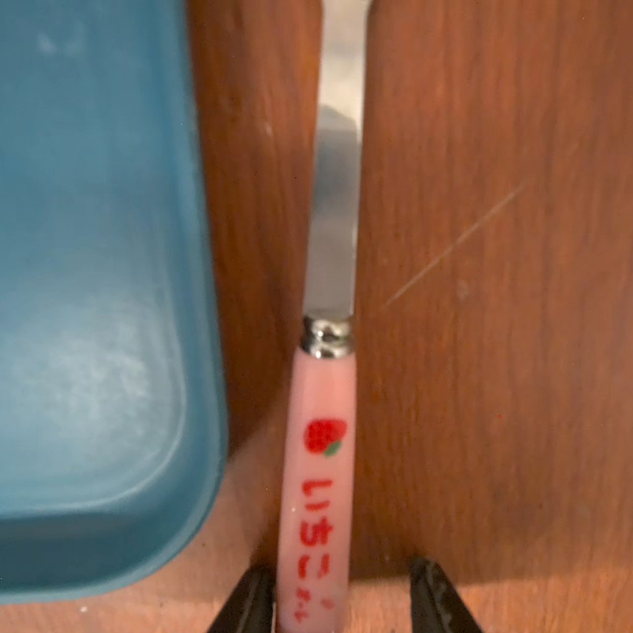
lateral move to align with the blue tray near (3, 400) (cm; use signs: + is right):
-6
